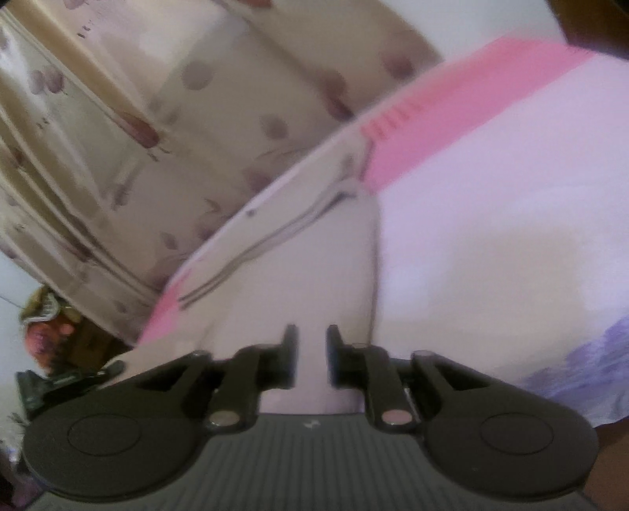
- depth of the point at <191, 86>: 533 millimeters.
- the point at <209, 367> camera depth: 81 millimeters.
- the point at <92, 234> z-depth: 746 millimeters.
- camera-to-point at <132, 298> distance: 1039 millimeters.
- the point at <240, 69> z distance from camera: 517 millimeters.
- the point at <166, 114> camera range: 572 millimeters.
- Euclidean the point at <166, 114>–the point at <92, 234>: 485 millimeters.
